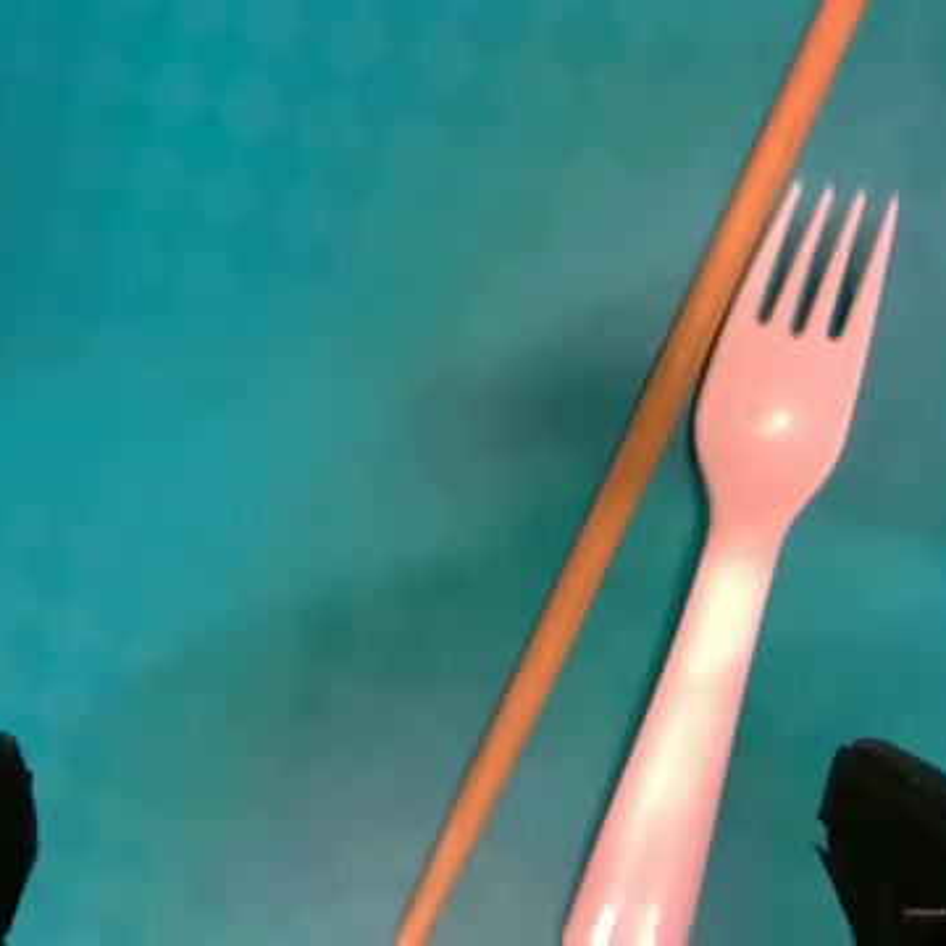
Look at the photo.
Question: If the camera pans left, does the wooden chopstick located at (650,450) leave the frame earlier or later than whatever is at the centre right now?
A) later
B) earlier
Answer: B

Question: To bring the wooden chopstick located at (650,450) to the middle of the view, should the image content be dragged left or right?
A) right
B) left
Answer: B

